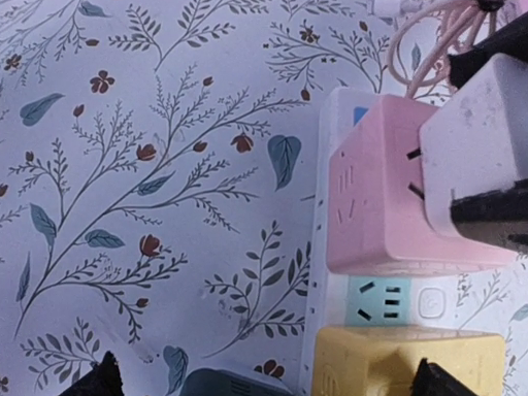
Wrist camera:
- If the picture loses rows of pixels from its bottom, does the yellow plug @ <366, 365> outlast the pink cube @ <383, 236>?
- no
- If a banner gradually covered the image from the bottom up, which of the yellow plug @ <366, 365> or the pink cube @ <383, 236> would be hidden first?
- the yellow plug
